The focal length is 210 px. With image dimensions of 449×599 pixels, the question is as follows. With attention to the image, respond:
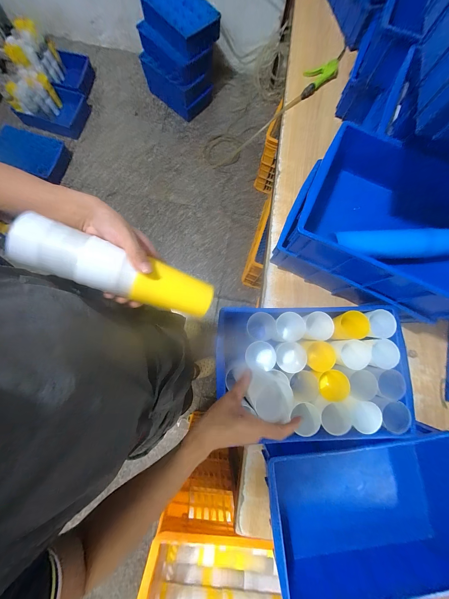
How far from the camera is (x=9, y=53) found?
121.4 centimetres

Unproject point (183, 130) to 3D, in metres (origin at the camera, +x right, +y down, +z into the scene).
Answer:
(-0.278, -1.132, 1.437)

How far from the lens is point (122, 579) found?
105.2cm

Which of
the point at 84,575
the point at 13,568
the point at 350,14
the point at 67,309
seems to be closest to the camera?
the point at 13,568

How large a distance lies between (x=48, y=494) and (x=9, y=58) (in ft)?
7.071

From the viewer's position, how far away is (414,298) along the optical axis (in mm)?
443

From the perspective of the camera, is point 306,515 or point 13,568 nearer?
point 13,568

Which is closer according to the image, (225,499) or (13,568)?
(13,568)

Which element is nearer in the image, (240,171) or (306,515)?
(306,515)

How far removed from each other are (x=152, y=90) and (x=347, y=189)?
1666 mm

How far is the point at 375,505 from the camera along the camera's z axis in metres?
0.508

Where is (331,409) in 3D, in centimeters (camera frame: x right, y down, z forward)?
(23.0, 23.5, 46.0)

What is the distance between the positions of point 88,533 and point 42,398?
0.803ft

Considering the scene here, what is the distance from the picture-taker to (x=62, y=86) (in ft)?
4.430

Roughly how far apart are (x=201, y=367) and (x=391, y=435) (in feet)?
2.946

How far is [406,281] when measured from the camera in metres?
0.402

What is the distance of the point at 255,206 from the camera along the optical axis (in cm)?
141.9

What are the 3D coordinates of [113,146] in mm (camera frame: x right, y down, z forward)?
(-738, -1011, 1420)

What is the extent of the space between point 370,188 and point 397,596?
817 mm

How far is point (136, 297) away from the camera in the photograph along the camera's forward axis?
0.284 meters

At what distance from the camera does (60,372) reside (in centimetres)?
19.8

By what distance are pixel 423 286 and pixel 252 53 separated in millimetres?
1937

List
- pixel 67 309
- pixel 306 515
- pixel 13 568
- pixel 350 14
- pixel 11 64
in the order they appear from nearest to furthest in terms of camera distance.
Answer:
pixel 13 568 → pixel 67 309 → pixel 306 515 → pixel 350 14 → pixel 11 64
